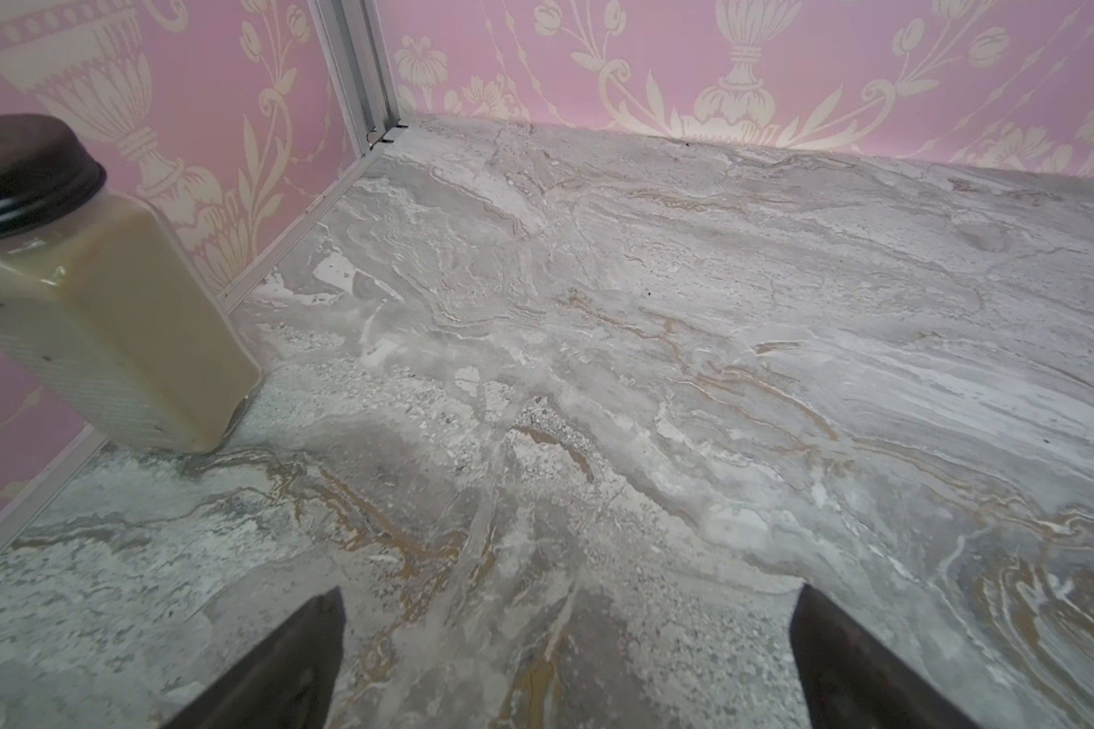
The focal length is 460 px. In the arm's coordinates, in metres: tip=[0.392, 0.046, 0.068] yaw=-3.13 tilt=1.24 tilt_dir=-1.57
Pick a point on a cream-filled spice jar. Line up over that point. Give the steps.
Cream-filled spice jar: pixel (79, 289)
Going straight down, the gripper lands at: (558, 683)
Error right in the image ≈ -0.135 m
Error up in the image ≈ 0.075 m
Image right, in the arm's axes = (cos(yaw), sin(yaw)) = (cos(-3.13), sin(-3.13)) = (-1.000, -0.012)
Image up, in the arm's axes = (-sin(yaw), cos(yaw)) = (0.012, -1.000)
Move = error right * image right + error up * image up = -0.135 * (-1.000, -0.012) + 0.075 * (0.012, -1.000) = (0.136, -0.073) m
Goal = tip + move = (0.392, 0.046) + (0.136, -0.073) = (0.528, -0.027) m
Distance to move = sqrt(0.136^2 + (-0.073)^2) = 0.154 m
Lined up before the move (within 0.02 m)? 0.154 >= 0.02, so no
